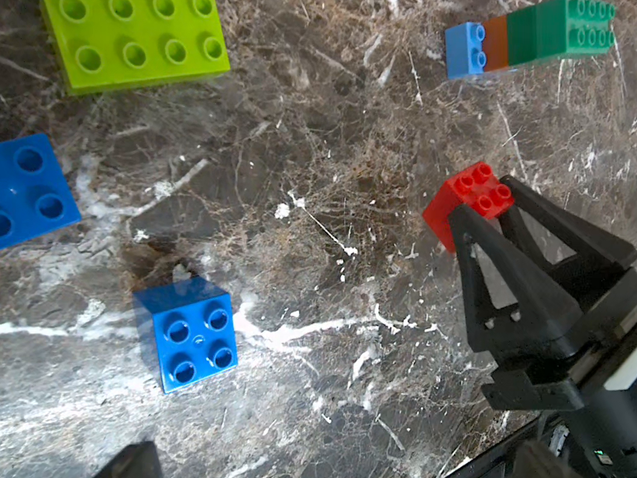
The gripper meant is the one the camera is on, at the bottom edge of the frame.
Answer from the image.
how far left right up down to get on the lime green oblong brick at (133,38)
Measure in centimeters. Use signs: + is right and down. (-7.7, -8.0)
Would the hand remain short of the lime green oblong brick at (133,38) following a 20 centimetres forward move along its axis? No
